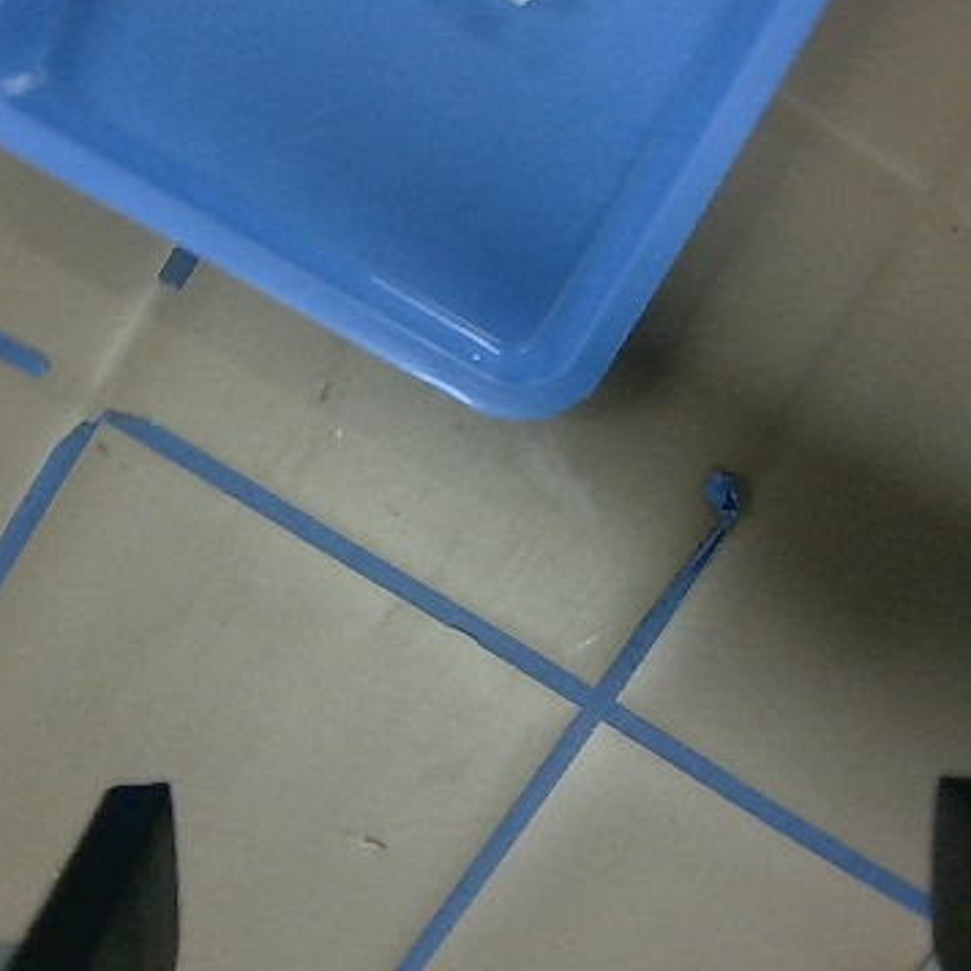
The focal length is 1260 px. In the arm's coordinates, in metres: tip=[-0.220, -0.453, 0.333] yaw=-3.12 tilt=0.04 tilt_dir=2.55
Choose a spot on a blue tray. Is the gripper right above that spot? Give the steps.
Blue tray: pixel (222, 17)
Going straight down, the gripper lands at: (474, 390)
Offset right in the image ≈ -0.090 m
Offset up in the image ≈ 0.138 m
Image right, in the arm's axes = (cos(yaw), sin(yaw)) = (cos(-3.12), sin(-3.12)) = (-1.000, -0.022)
Image up, in the arm's axes = (-sin(yaw), cos(yaw)) = (0.022, -1.000)
Move = offset right · image right + offset up · image up = -0.090 · (-1.000, -0.022) + 0.138 · (0.022, -1.000) = (0.093, -0.136) m
Goal = tip + move = (-0.220, -0.453) + (0.093, -0.136) = (-0.127, -0.589) m
Length of the move = √(0.093² + (-0.136)²) = 0.165 m
Lined up (within 0.02 m)? 0.165 ≥ 0.02, so no
